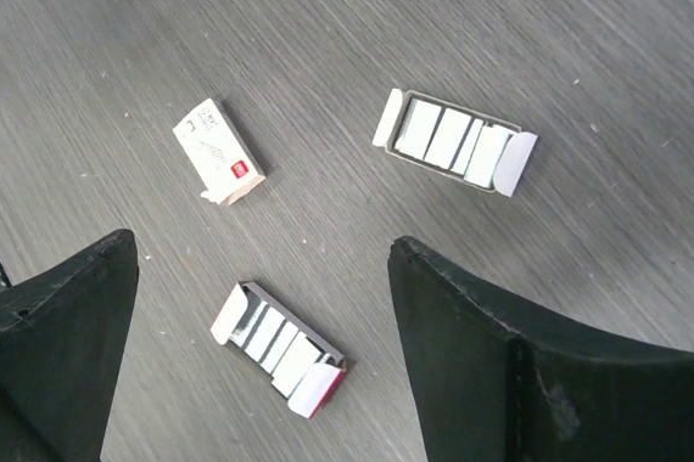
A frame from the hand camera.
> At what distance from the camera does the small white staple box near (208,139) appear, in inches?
11.7in
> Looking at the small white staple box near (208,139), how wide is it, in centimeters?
3.0cm
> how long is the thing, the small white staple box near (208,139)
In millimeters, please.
57mm
